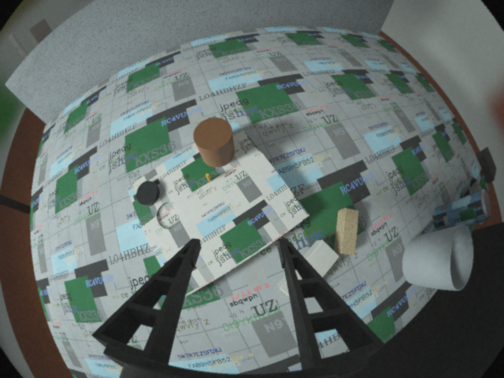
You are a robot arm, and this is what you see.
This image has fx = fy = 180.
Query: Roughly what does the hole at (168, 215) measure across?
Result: 0.04 m
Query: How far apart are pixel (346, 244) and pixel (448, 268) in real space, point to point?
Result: 0.16 m
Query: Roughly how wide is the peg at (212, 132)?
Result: 0.05 m
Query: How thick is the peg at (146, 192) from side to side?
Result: 0.04 m
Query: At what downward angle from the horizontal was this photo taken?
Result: 72 deg
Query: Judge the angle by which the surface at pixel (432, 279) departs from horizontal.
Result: 88 deg
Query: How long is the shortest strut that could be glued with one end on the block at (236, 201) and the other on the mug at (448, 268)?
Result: 0.20 m
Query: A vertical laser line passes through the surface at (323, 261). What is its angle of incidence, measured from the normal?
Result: 0 deg
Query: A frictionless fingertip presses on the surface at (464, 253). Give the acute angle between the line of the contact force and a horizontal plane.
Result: 0 deg
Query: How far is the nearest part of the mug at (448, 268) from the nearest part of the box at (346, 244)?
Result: 0.12 m
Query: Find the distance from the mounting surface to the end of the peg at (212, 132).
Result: 0.05 m
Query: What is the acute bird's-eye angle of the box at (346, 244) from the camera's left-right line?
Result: 78 deg
